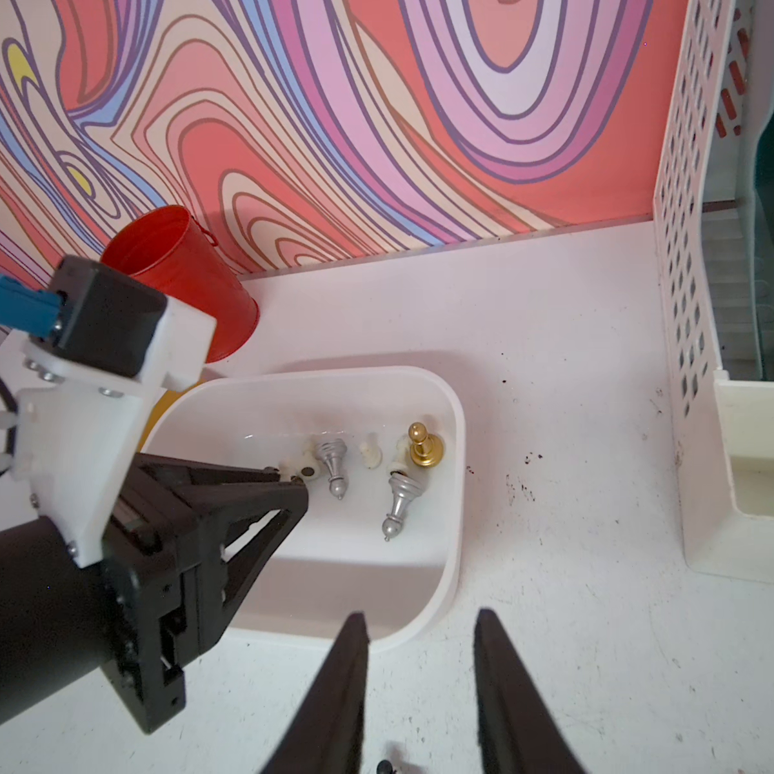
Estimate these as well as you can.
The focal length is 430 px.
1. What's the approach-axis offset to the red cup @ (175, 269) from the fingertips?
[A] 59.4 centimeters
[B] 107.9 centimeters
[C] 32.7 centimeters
C
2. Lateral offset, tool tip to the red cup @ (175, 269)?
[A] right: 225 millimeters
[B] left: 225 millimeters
B
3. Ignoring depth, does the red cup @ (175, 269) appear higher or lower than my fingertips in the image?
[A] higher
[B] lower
A
